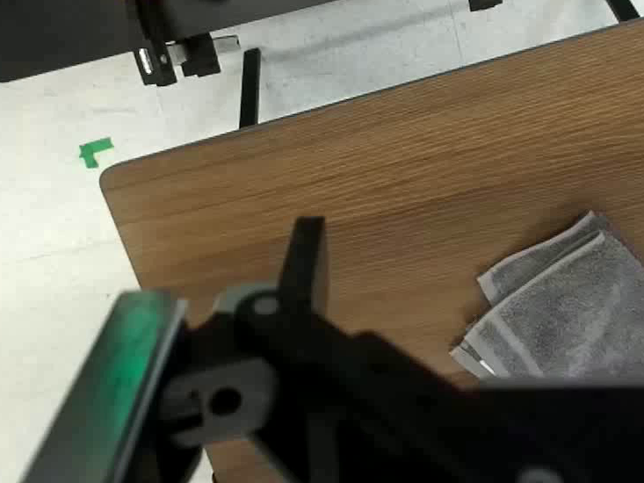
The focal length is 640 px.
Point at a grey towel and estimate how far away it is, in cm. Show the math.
Pixel: (518, 269)
Endpoints: (483, 292), (600, 214)
Apparent size = √((600 - 483)² + (292 - 214)²) = 141 px
True size ≈ 13.2 cm
Distance from the camera = focal length × true size / apparent size = 640 × 13.2 / 141 = 59.9 cm
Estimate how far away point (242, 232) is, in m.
0.62
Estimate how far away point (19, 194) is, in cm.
135.7
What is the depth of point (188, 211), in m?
0.62
